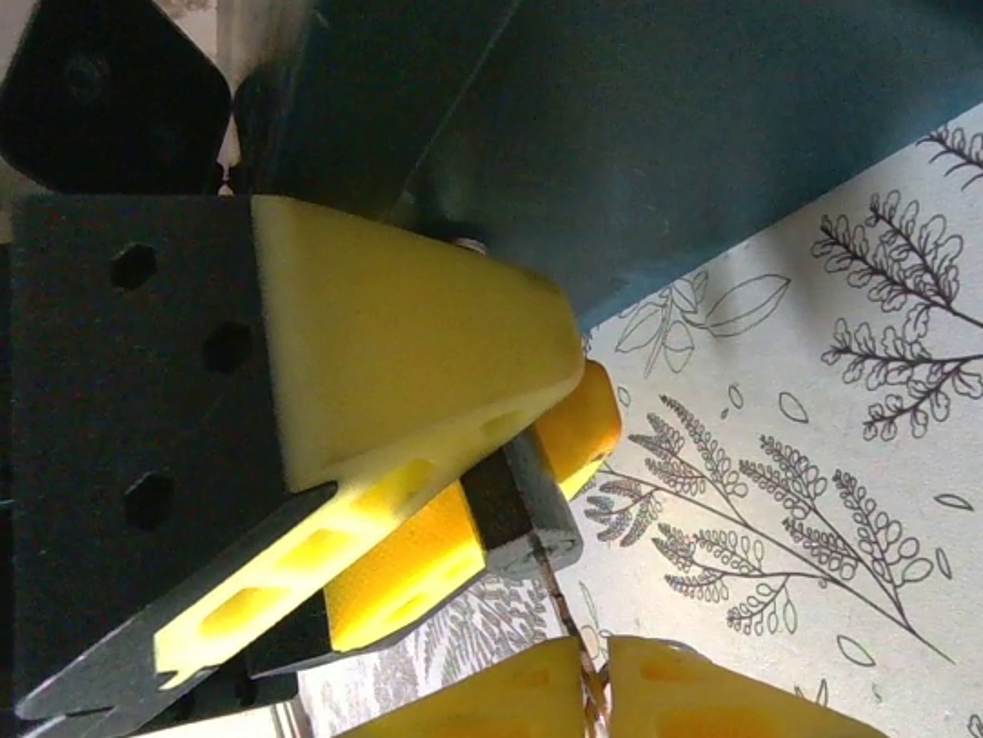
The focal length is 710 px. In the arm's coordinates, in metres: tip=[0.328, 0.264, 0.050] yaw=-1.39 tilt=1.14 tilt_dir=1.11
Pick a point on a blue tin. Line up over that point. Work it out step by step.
Blue tin: at (691, 113)
Going straight down, the gripper lands at: (794, 642)
Gap right in the image ≈ 0.023 m (measured parallel to the ground, though from here the point appears left of the landing spot)
Gap up in the image ≈ 0.067 m
Image right, in the arm's axes = (cos(yaw), sin(yaw)) = (cos(-1.39), sin(-1.39)) = (0.180, -0.984)
Image up, in the arm's axes = (-sin(yaw), cos(yaw)) = (0.984, 0.180)
Move = gap right * image right + gap up * image up = 0.023 * (0.180, -0.984) + 0.067 * (0.984, 0.180) = (0.070, -0.011) m
Goal = tip + move = (0.328, 0.264) + (0.070, -0.011) = (0.398, 0.253) m
Length of the move = sqrt(0.070^2 + (-0.011)^2) = 0.071 m
Lined up before moving (within 0.02 m)? 0.071 >= 0.02, so no
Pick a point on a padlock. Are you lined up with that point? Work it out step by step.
Padlock: at (540, 526)
Going straight down, the gripper lands at: (794, 642)
Gap right in the image ≈ -0.001 m
Gap up in the image ≈ 0.019 m
Image right, in the arm's axes = (cos(yaw), sin(yaw)) = (cos(-1.39), sin(-1.39)) = (0.180, -0.984)
Image up, in the arm's axes = (-sin(yaw), cos(yaw)) = (0.984, 0.180)
Move = gap right * image right + gap up * image up = -0.001 * (0.180, -0.984) + 0.019 * (0.984, 0.180) = (0.019, 0.004) m
Goal = tip + move = (0.328, 0.264) + (0.019, 0.004) = (0.347, 0.268) m
Length of the move = sqrt(0.019^2 + 0.004^2) = 0.019 m
Lined up (within 0.02 m)? 0.019 < 0.02, so yes
